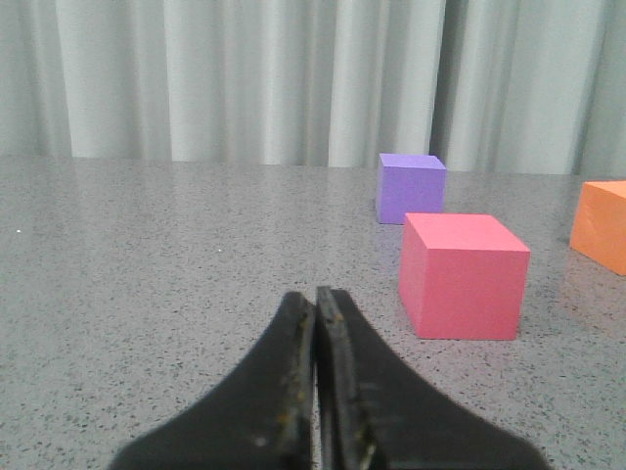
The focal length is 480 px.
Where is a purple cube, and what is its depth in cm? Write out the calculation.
Position in the image: (412, 180)
Endpoints: (378, 188), (443, 190)
Size in pixels = sqrt((443 - 378)^2 + (190 - 188)^2) = 65 px
True size ≈ 6.3 cm
Depth = focal length * true size / size in pixels = 480 * 6.3 / 65 = 46.5 cm
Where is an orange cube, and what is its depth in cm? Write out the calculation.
Position in the image: (599, 232)
Endpoints: (598, 182), (598, 261)
Size in pixels = 261 - 182 = 79 px
True size ≈ 6.6 cm
Depth = focal length * true size / size in pixels = 480 * 6.6 / 79 = 40.1 cm
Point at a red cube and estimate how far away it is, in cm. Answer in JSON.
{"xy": [464, 263], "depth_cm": 27.4}
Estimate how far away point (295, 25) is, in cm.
65.8
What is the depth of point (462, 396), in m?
0.244
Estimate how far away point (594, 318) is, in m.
0.320
